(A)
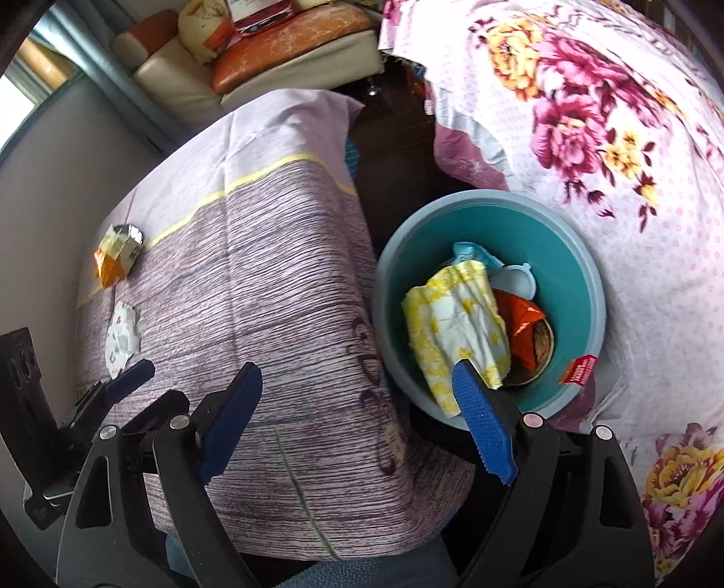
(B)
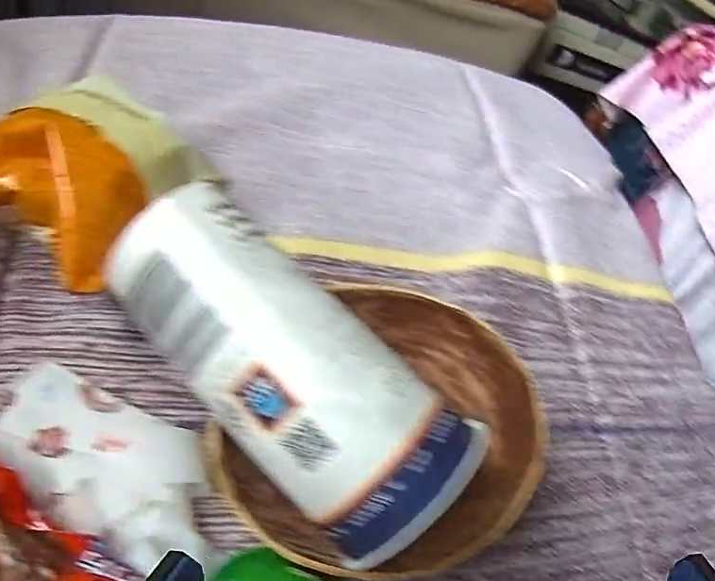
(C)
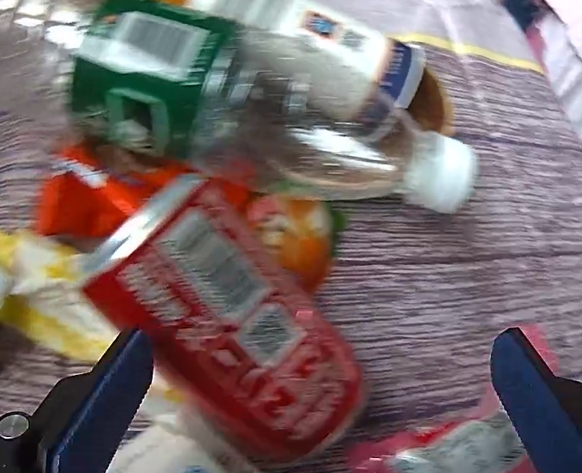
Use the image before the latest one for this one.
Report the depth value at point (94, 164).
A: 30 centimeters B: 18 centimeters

B: 18 centimeters

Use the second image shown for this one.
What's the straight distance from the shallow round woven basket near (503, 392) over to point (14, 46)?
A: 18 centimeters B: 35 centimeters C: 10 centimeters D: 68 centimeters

B: 35 centimeters

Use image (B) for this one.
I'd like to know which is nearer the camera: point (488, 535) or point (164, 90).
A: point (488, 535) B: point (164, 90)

A: point (488, 535)

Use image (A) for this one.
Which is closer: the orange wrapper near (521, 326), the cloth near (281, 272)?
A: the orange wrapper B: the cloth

B: the cloth

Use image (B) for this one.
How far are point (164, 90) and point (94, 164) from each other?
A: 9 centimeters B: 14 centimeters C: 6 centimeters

B: 14 centimeters

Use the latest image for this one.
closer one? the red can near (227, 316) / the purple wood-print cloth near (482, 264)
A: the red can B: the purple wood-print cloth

A: the red can

